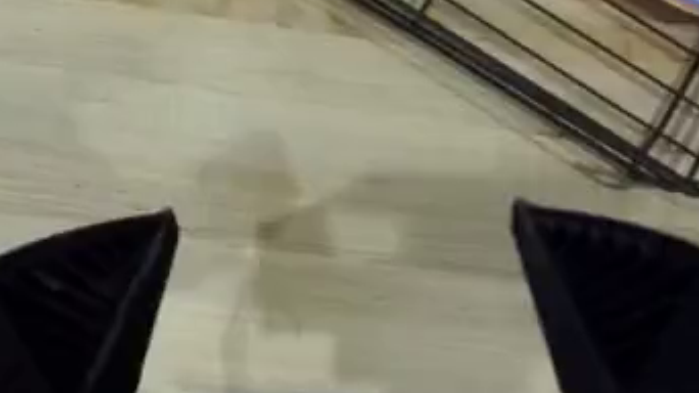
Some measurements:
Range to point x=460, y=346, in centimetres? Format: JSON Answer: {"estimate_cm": 46.7}
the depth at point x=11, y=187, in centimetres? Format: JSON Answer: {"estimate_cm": 45.1}
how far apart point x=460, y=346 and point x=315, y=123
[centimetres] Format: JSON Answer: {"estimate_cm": 16.4}
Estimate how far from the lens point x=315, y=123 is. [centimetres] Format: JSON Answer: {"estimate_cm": 46.5}
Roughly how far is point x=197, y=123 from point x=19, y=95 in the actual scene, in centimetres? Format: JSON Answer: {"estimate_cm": 11.0}
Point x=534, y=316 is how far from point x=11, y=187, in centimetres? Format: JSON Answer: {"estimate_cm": 33.0}
